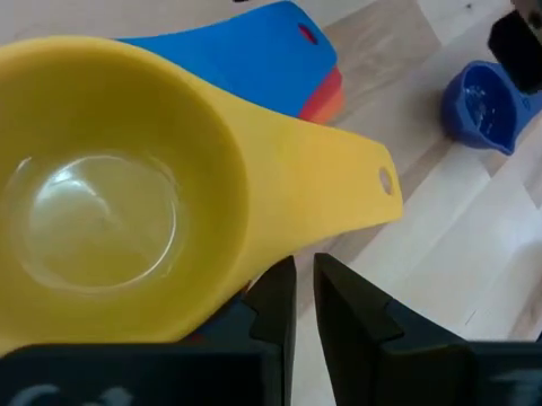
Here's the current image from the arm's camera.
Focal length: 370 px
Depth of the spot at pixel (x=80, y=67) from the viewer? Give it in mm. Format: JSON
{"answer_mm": 85}
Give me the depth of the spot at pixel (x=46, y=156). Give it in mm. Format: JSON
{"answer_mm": 92}
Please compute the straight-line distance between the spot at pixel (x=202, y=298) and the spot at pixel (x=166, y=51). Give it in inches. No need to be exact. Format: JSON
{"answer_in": 3}
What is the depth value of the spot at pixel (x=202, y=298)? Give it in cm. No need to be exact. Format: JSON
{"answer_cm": 9}
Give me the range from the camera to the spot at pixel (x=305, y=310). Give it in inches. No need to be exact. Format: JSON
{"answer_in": 7}
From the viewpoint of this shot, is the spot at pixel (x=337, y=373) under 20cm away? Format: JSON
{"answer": true}
